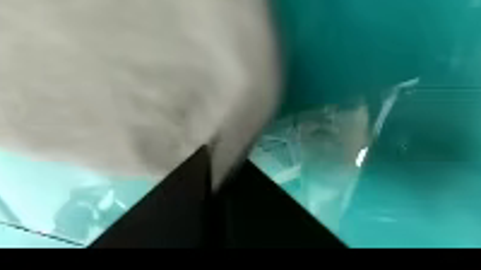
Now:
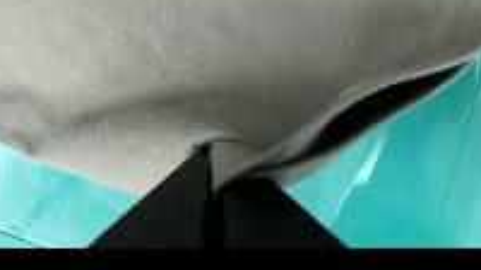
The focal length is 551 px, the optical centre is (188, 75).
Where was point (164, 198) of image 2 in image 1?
on the gripper
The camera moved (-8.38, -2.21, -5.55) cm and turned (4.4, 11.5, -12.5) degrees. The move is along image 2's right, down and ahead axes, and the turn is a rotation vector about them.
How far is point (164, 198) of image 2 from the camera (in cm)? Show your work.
Match in image 1: it moves with the camera, so can't triangulate
Depth by eye ≈ 15.1 cm
